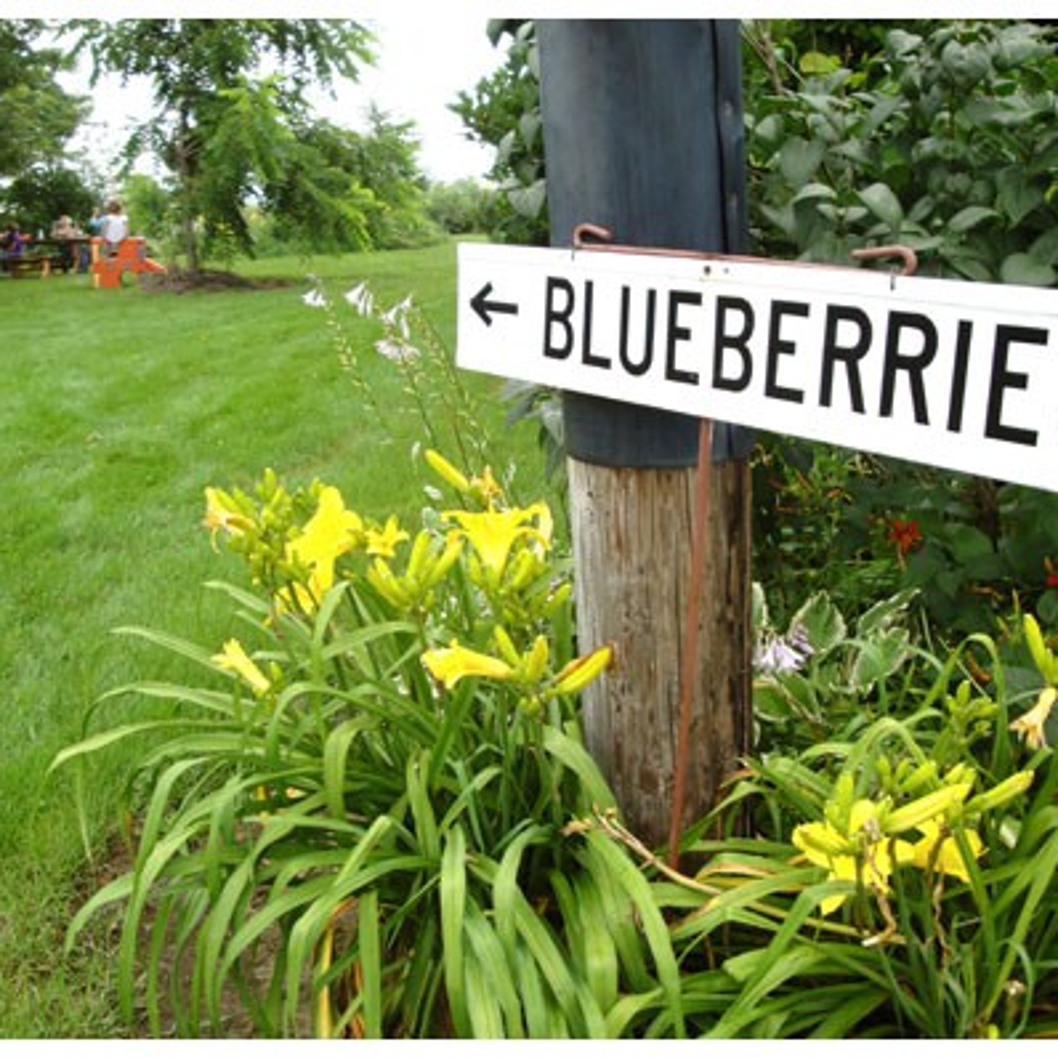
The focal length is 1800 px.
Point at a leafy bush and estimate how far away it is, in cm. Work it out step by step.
Pixel: (971, 213)
Edges: (960, 628), (976, 22)
Apparent size = sqrt((976 - 960)^2 + (628 - 22)^2) = 606 px
Real size ≈ 95.7 cm
Depth = focal length * real size / apparent size = 1800 * 95.7 / 606 = 284.3 cm
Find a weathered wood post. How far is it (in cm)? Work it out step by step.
Pixel: (628, 453)
Edges: (636, 22), (668, 836)
Apparent size = sqrt((668 - 636)^2 + (836 - 22)^2) = 815 px
Real size ≈ 112.1 cm
Depth = focal length * real size / apparent size = 1800 * 112.1 / 815 = 247.6 cm
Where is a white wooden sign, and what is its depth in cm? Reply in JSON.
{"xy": [825, 357], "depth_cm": 220.3}
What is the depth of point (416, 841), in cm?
262.8
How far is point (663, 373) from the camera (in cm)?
234.1
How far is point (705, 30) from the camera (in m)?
2.333
